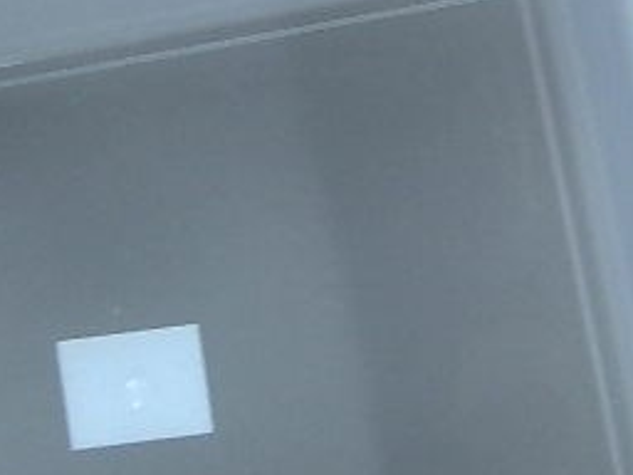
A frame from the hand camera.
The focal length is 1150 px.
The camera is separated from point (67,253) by 36.9 cm.
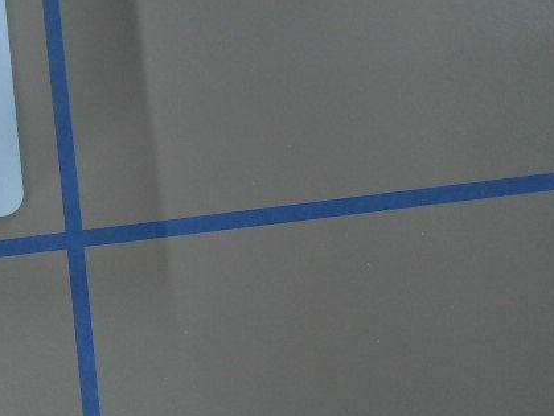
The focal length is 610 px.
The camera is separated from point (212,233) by 35.8 cm.
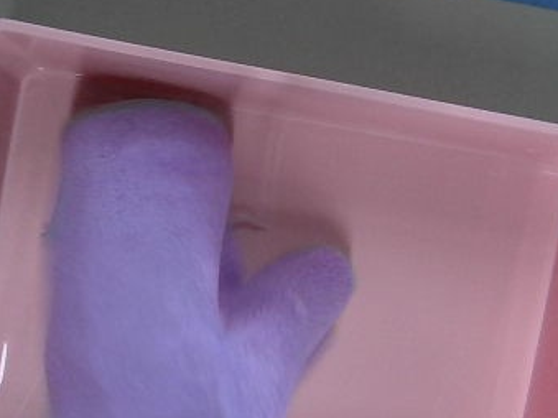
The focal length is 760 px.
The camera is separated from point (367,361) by 41.4 cm.
